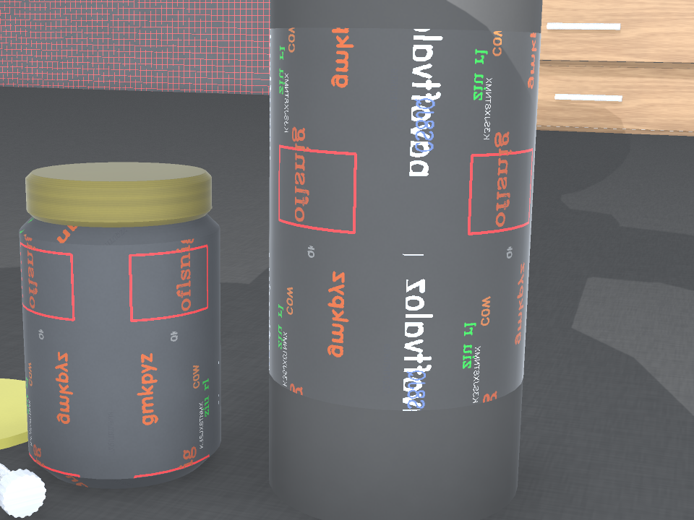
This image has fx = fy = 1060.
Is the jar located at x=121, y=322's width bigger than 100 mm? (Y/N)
N
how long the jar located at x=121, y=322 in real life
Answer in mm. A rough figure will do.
~115 mm
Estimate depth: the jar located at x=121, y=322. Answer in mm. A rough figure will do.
~346 mm
